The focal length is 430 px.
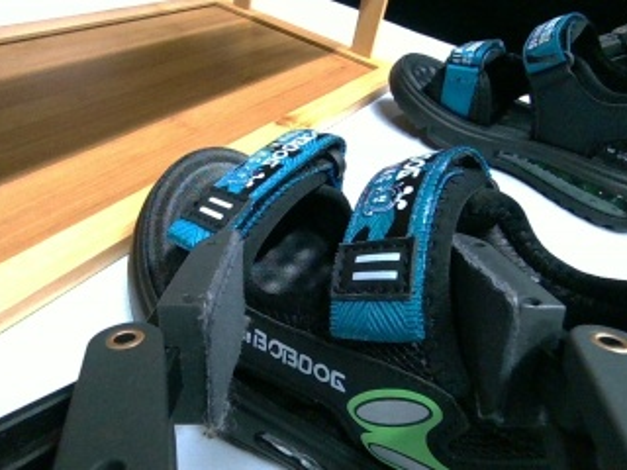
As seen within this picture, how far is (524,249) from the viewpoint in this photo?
0.109 meters

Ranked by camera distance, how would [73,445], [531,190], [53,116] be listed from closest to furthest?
[73,445] < [53,116] < [531,190]

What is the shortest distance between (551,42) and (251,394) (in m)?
0.247

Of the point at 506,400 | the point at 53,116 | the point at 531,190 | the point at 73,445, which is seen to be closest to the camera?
the point at 73,445

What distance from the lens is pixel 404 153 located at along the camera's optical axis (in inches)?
10.91

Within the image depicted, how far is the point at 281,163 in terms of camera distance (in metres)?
0.132

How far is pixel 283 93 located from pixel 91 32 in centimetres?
16.0

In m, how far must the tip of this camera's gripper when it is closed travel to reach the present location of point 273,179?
0.032

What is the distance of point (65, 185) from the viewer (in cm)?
19.1

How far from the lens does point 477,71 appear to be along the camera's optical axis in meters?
0.261

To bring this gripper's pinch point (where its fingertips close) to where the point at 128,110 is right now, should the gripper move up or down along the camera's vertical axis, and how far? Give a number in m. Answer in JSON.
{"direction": "up", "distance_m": 0.081}

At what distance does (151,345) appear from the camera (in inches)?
2.47

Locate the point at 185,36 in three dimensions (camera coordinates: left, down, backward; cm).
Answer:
(10.6, -16.4, -34.6)

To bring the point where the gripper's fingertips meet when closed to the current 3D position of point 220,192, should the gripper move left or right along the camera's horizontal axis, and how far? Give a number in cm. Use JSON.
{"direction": "left", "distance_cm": 3.3}

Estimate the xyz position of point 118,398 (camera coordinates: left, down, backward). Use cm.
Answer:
(2.5, 2.1, -5.3)

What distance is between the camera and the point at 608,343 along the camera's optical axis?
0.065 m

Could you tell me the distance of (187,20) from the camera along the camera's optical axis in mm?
371

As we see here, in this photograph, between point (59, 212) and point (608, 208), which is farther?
point (608, 208)

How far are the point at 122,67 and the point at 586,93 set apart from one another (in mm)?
289

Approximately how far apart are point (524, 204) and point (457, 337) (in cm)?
20.4

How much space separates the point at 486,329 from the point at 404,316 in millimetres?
19

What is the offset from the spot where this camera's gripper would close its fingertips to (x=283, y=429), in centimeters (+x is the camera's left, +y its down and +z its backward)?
(1.5, 4.5, -0.1)

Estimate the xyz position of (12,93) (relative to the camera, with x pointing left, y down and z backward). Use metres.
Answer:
(0.174, -0.082, -0.240)

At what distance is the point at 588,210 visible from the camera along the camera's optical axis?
0.253 meters

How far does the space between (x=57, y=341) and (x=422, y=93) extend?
24.8 centimetres

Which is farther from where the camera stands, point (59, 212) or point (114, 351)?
point (59, 212)

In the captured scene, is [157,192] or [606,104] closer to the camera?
[157,192]
